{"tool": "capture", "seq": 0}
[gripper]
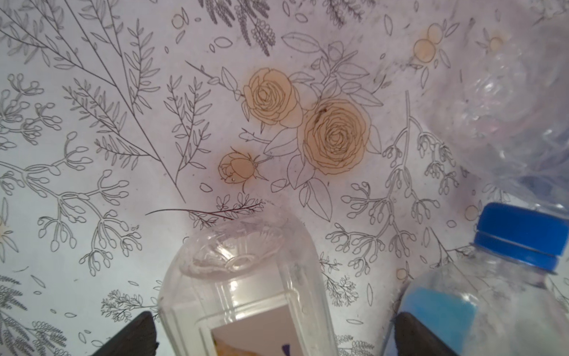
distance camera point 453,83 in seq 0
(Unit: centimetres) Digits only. 14.3
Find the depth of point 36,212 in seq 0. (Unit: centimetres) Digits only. 12.3
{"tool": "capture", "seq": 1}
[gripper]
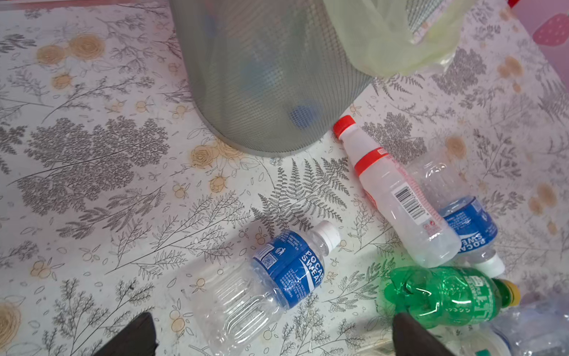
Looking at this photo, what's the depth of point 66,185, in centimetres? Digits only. 25.9
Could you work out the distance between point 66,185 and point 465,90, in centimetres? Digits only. 63.4
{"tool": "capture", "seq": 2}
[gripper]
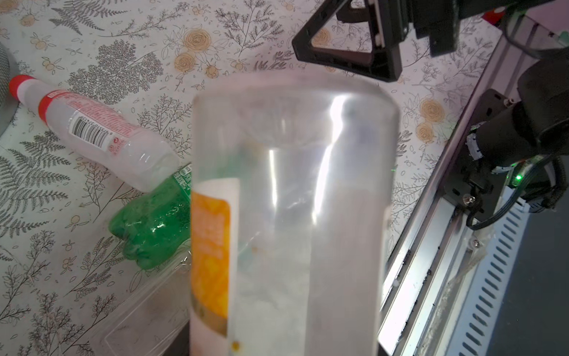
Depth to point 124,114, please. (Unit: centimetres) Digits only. 30.1
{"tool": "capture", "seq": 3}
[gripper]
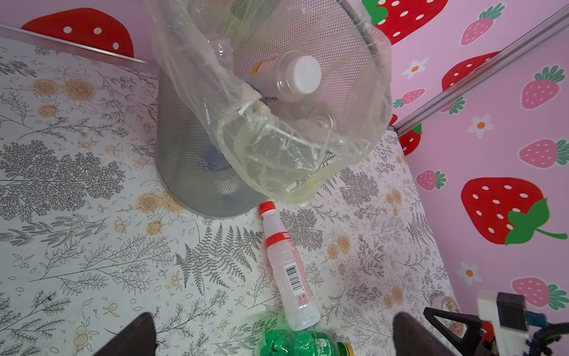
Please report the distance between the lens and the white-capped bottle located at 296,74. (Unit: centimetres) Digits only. 29.1
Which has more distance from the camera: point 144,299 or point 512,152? point 512,152
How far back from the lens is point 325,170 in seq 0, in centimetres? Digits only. 13.9
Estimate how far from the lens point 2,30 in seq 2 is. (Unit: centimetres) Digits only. 31.4
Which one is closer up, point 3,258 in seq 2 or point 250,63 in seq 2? point 3,258 in seq 2
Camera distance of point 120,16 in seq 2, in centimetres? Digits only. 34.7
